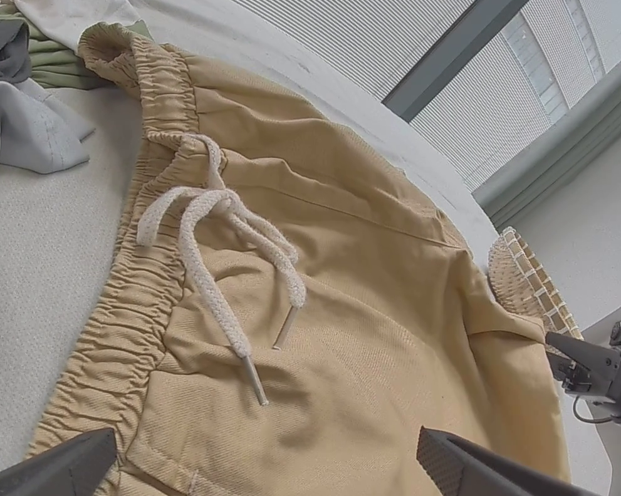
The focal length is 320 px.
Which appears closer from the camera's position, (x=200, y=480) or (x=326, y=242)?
(x=200, y=480)

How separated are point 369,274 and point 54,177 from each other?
0.652 feet

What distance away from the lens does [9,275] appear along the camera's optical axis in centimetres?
8.8

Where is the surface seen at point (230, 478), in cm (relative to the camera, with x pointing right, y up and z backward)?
(-2.5, -7.9, -9.3)

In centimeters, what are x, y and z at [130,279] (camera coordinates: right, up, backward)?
(-7.1, -1.2, -11.6)

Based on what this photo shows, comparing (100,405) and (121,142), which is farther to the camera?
(121,142)

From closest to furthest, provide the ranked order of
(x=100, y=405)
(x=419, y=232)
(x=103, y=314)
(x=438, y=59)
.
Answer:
(x=100, y=405) < (x=103, y=314) < (x=419, y=232) < (x=438, y=59)

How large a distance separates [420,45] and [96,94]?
1.428 m

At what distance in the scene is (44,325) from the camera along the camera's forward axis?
8.9 centimetres

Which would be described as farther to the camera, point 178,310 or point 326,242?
point 326,242

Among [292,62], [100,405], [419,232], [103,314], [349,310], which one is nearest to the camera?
[100,405]

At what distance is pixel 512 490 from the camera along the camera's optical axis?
5.4cm

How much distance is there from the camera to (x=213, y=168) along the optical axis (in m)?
0.147

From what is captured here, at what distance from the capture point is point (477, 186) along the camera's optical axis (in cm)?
174.1

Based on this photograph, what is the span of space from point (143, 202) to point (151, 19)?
324 millimetres

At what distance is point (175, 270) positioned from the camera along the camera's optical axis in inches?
4.98

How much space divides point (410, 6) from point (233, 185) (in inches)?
54.37

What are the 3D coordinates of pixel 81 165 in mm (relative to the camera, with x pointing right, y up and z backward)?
(-116, 45, -140)

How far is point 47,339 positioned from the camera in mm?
88

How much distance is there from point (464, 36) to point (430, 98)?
297 mm

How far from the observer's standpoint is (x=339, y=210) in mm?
214

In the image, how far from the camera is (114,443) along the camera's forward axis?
7.8 centimetres

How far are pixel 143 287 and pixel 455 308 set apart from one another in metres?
0.245
